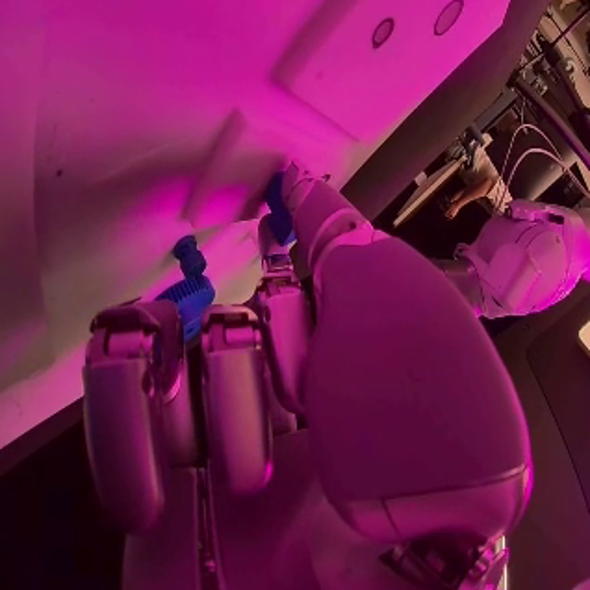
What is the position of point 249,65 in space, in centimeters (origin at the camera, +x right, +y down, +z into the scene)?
(-1.8, -6.2, 7.2)

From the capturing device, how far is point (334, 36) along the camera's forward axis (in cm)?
7.0

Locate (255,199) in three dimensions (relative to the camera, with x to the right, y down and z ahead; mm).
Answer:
(-22, -41, 133)

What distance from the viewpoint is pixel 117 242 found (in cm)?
9.4

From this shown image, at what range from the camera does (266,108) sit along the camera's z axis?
0.305ft

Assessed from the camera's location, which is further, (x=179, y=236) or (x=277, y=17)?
(x=179, y=236)

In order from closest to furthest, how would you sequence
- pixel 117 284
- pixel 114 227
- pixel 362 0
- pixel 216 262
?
1. pixel 362 0
2. pixel 114 227
3. pixel 117 284
4. pixel 216 262

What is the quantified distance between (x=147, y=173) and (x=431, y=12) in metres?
0.14

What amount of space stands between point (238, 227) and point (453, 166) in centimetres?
156.0

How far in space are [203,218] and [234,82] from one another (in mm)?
53

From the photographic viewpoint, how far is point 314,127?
12.1cm

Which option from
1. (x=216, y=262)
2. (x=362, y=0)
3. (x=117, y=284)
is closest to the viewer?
(x=362, y=0)

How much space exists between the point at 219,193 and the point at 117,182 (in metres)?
0.05

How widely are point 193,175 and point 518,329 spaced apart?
128.18 inches

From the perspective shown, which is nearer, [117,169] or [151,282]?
[117,169]

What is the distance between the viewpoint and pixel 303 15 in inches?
2.53

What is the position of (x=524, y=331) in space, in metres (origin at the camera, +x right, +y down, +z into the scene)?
(2.493, 0.361, 2.001)

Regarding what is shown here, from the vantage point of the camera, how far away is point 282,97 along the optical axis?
0.09 m

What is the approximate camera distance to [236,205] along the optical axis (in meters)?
0.12

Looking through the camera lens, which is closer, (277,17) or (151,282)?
(277,17)

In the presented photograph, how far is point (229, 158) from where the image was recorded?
9.6 cm

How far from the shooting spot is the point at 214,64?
2.53 inches
